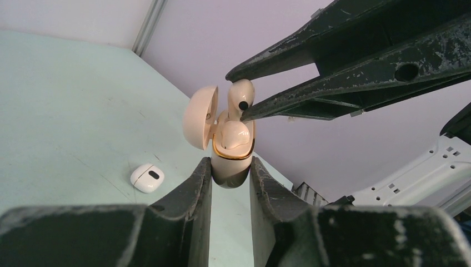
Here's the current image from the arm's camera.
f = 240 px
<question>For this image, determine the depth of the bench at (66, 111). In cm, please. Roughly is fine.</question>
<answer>42 centimetres</answer>
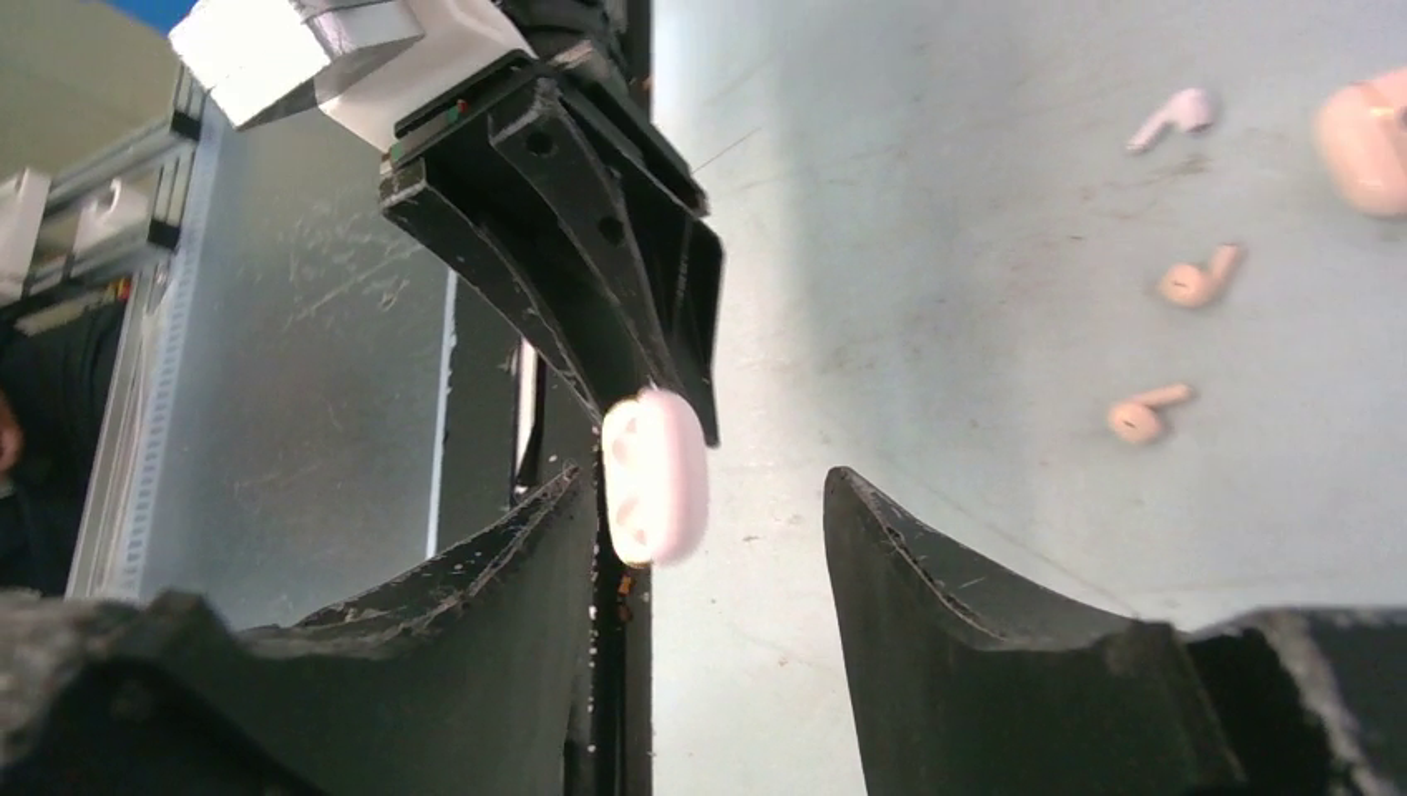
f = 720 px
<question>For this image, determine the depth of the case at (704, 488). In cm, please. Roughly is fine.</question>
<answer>23 centimetres</answer>
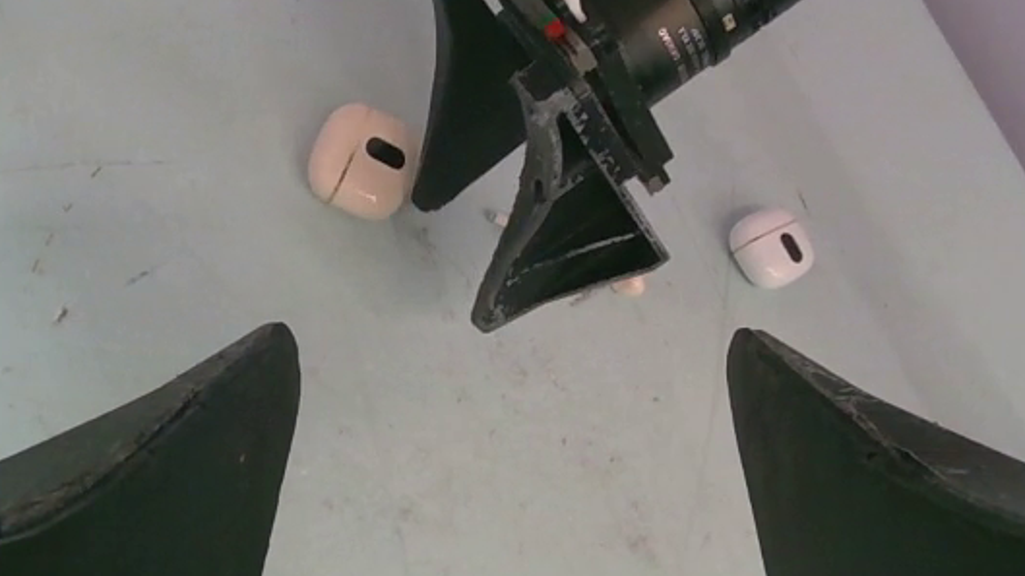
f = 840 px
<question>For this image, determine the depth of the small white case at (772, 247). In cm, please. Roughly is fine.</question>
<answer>47 centimetres</answer>
